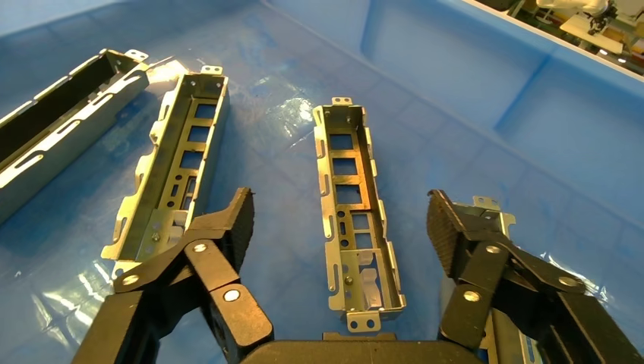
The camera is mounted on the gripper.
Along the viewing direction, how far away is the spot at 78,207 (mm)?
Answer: 178 millimetres
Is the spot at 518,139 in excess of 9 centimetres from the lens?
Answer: Yep
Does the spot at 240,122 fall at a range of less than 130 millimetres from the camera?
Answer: Nope
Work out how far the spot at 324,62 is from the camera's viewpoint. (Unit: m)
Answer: 0.269 metres
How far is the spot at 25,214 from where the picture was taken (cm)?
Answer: 17.2 centimetres
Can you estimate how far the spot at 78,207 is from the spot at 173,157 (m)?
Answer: 0.055 metres
